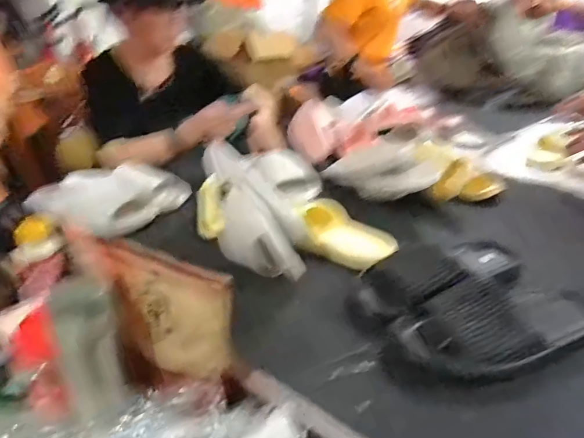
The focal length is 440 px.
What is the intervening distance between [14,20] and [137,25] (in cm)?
159.3

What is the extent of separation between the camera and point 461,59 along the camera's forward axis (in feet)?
6.280

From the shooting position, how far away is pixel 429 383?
0.496 metres

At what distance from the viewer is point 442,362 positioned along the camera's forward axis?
498 mm

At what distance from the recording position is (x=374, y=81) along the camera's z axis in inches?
67.00

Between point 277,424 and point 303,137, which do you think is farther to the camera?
point 303,137

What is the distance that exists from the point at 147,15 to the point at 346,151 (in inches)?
24.07

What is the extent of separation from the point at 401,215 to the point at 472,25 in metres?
1.353

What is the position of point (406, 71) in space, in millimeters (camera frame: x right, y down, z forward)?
(548, -704, 2113)

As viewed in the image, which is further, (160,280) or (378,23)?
(378,23)

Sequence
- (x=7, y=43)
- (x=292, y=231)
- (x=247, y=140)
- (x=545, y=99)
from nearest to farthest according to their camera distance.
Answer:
(x=292, y=231)
(x=247, y=140)
(x=545, y=99)
(x=7, y=43)

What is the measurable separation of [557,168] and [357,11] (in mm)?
1120

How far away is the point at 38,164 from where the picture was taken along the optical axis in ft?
4.787

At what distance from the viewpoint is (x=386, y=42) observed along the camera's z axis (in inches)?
70.88

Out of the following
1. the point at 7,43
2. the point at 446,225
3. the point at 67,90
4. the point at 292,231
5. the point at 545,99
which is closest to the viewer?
the point at 292,231

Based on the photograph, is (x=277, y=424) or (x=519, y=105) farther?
(x=519, y=105)

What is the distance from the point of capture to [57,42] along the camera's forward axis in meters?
2.469

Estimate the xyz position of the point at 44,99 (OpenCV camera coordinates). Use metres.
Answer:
(-0.825, -0.398, 1.475)

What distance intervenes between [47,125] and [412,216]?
1280 millimetres

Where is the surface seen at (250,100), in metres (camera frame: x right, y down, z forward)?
(-0.107, -0.305, 1.141)

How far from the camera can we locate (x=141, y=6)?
1.107 metres

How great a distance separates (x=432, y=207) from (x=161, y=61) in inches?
31.47

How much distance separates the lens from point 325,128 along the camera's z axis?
3.769 ft
